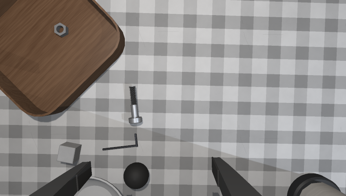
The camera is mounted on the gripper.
The vector from the nut located at (58, 28) to the bolt located at (134, 107) has a length of 0.190 metres.
From the hex key located at (124, 146) to the block located at (69, 152) it is 0.089 metres.
Seen from the camera, the block located at (69, 152) lies at a depth of 0.351 metres.
The scene depth at the bolt located at (134, 107) is 0.361 metres.
In camera coordinates, the tray located at (52, 56) has a depth of 0.370 metres.
In camera coordinates, the spot at pixel (321, 155) has a depth of 0.386 metres.
